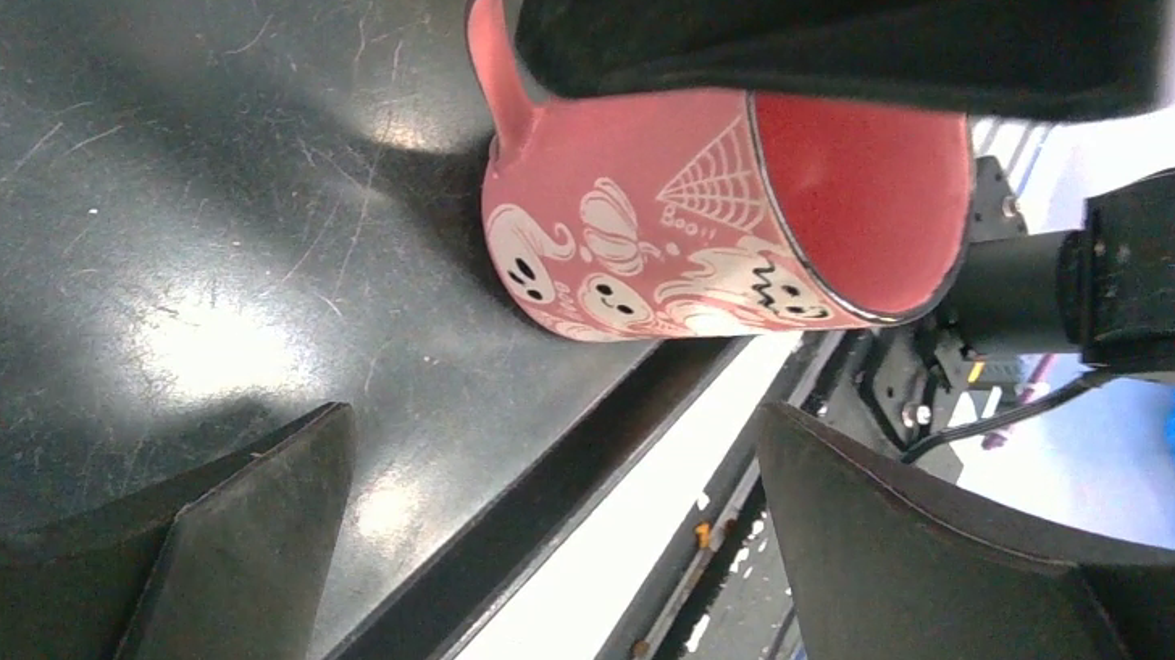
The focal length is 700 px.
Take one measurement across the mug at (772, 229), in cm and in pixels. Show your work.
Real span ≈ 11.9 cm
Endpoints: (488, 104), (936, 302)
Span in pixels = sqrt((936 - 488)^2 + (302 - 104)^2) = 490 px
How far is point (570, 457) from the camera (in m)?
0.24
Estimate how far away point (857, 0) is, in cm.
7.8
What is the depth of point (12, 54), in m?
0.16
